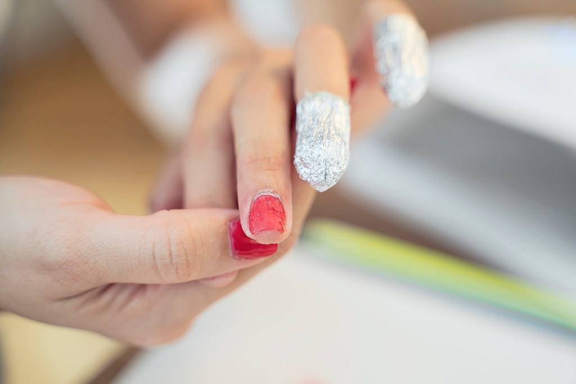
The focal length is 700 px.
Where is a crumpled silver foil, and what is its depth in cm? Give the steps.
Pixel: (322, 139)
Opposite edges: (320, 190), (324, 91)
Apparent size = √((324 − 320)² + (190 − 91)²) = 99 px
Physical size ≈ 3.0 cm
Depth = focal length × physical size ÷ apparent size = 700 × 3.0 ÷ 99 = 21.2 cm
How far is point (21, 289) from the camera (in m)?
0.21
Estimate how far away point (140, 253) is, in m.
0.20
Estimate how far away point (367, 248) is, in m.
0.31
